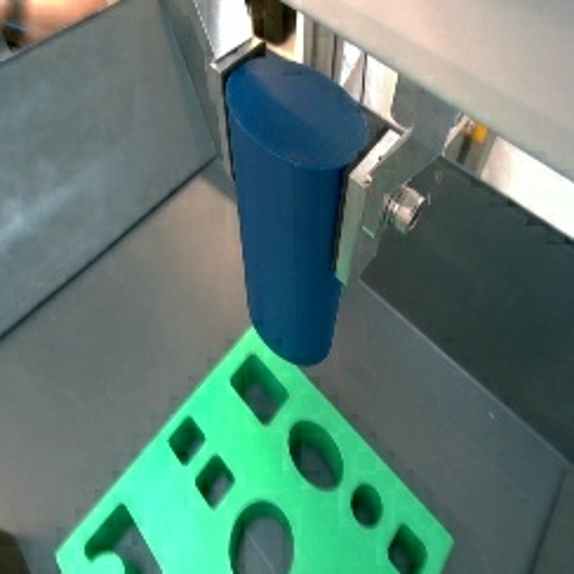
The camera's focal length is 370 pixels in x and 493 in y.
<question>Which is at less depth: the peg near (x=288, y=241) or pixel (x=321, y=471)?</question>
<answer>peg near (x=288, y=241)</answer>
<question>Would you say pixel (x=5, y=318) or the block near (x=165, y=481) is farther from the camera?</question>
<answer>pixel (x=5, y=318)</answer>
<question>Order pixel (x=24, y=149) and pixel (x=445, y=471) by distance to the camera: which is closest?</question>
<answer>pixel (x=445, y=471)</answer>
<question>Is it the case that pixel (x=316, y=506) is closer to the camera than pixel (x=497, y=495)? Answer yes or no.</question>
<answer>Yes.</answer>
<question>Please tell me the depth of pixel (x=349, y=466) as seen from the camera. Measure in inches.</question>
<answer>12.8</answer>
